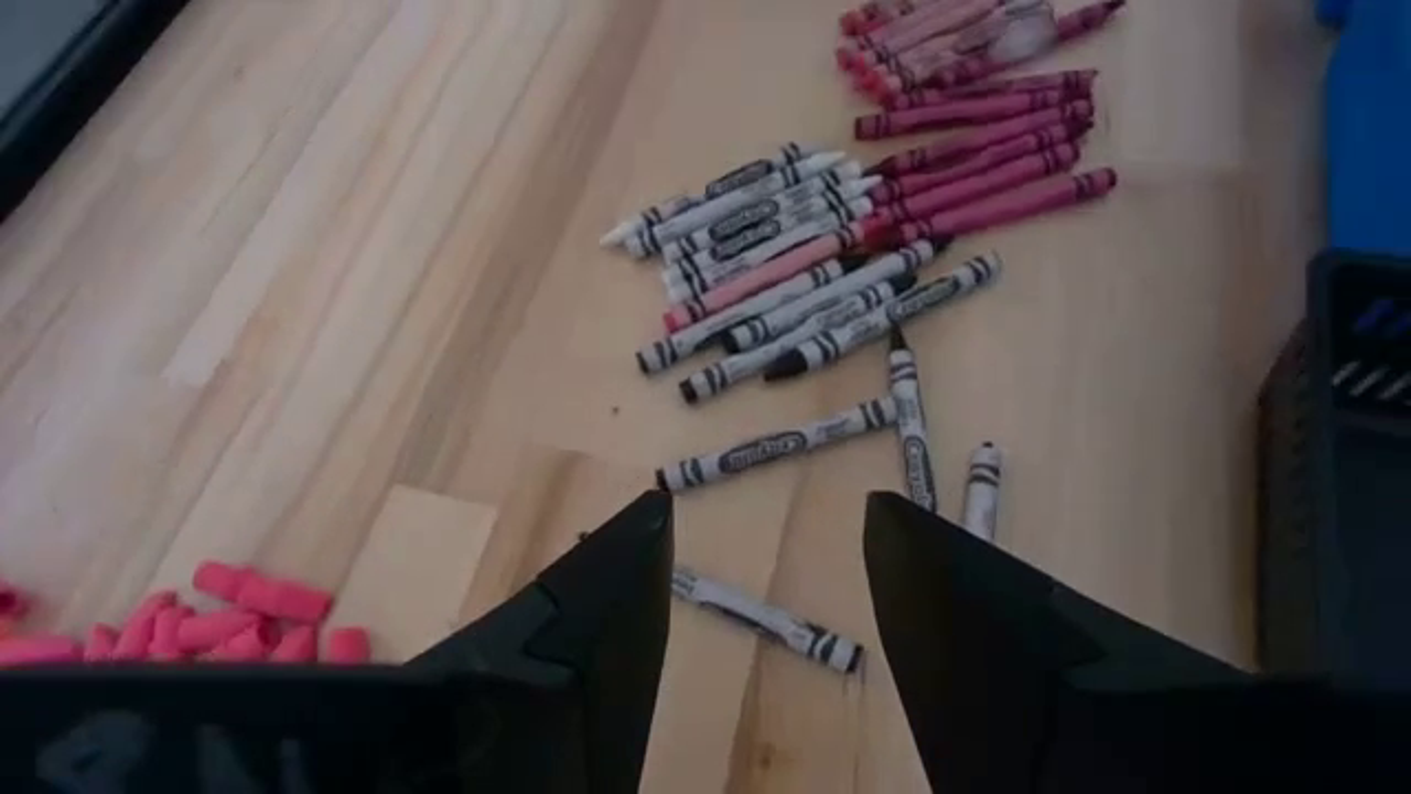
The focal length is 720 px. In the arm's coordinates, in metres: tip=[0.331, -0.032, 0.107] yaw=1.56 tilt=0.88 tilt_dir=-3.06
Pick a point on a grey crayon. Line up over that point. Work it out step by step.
Grey crayon: pixel (702, 470)
Going straight down, the gripper lands at: (788, 662)
Error right in the picture ≈ -0.024 m
Error up in the picture ≈ 0.057 m
Picture right, in the arm's axes = (cos(yaw), sin(yaw)) = (cos(1.56), sin(1.56)) = (0.011, 1.000)
Picture up, in the arm's axes = (-sin(yaw), cos(yaw)) = (-1.000, 0.011)
Move = error right × picture right + error up × picture up = -0.024 × (0.011, 1.000) + 0.057 × (-1.000, 0.011) = (-0.057, -0.023) m
Goal = tip + move = (0.331, -0.032) + (-0.057, -0.023) = (0.274, -0.055) m
Distance to move = √((-0.057)² + (-0.023)²) = 0.061 m
Already lined up (within 0.02 m)? 0.061 ≥ 0.02, so no
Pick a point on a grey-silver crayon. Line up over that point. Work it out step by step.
Grey-silver crayon: pixel (834, 342)
Going straight down, the gripper lands at: (788, 662)
Error right in the picture ≈ 0.021 m
Error up in the picture ≈ 0.099 m
Picture right, in the arm's axes = (cos(yaw), sin(yaw)) = (cos(1.56), sin(1.56)) = (0.011, 1.000)
Picture up, in the arm's axes = (-sin(yaw), cos(yaw)) = (-1.000, 0.011)
Move = error right × picture right + error up × picture up = 0.021 × (0.011, 1.000) + 0.099 × (-1.000, 0.011) = (-0.099, 0.022) m
Goal = tip + move = (0.331, -0.032) + (-0.099, 0.022) = (0.232, -0.010) m
Distance to move = √((-0.099)² + 0.022²) = 0.101 m
Already lined up (within 0.02 m)? 0.101 ≥ 0.02, so no
